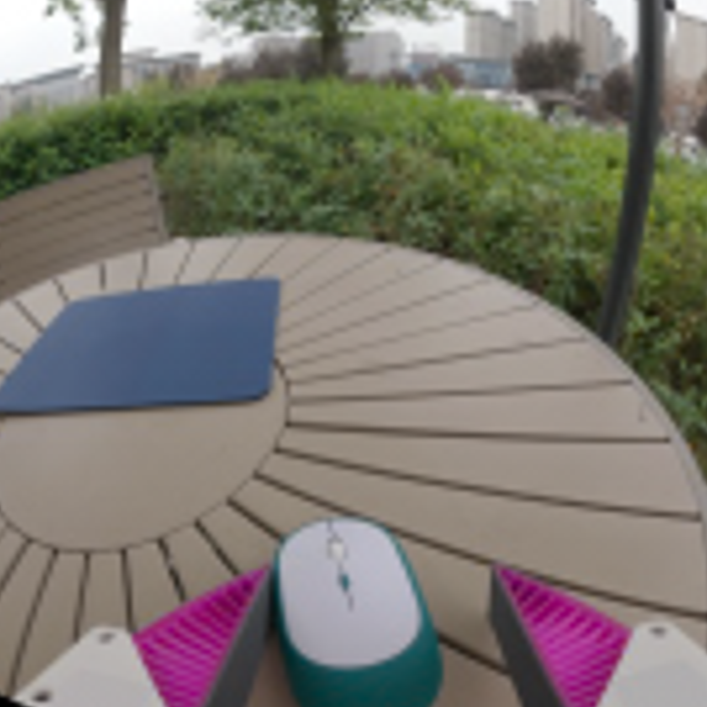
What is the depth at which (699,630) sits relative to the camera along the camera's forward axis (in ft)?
0.470

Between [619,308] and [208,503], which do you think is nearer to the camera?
[208,503]

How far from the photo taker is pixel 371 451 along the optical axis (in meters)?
0.266

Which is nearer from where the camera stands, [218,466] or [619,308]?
[218,466]

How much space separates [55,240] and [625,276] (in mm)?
1174

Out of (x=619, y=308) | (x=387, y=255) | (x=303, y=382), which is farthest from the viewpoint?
(x=619, y=308)

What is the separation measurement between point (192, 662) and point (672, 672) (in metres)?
0.116

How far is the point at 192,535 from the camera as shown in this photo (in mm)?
212

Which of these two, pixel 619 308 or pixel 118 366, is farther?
pixel 619 308

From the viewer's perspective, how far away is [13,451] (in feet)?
0.848

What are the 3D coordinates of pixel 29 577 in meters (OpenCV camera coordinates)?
(-0.177, 0.112, 0.176)

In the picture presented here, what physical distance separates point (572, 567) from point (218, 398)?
0.790 ft

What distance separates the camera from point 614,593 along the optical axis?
17.3 centimetres

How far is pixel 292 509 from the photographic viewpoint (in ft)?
0.751

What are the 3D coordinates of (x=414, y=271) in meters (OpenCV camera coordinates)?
(0.066, -0.092, 0.507)

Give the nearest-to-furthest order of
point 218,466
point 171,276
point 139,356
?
1. point 218,466
2. point 139,356
3. point 171,276

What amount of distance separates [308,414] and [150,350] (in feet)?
0.531

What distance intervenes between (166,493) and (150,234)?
3.031 feet

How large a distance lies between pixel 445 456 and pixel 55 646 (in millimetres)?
240

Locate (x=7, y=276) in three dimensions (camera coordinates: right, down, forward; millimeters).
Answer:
(-781, -195, 805)

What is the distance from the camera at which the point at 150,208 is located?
99.4 centimetres

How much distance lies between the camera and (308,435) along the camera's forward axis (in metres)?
0.278

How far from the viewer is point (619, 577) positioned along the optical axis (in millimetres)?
180
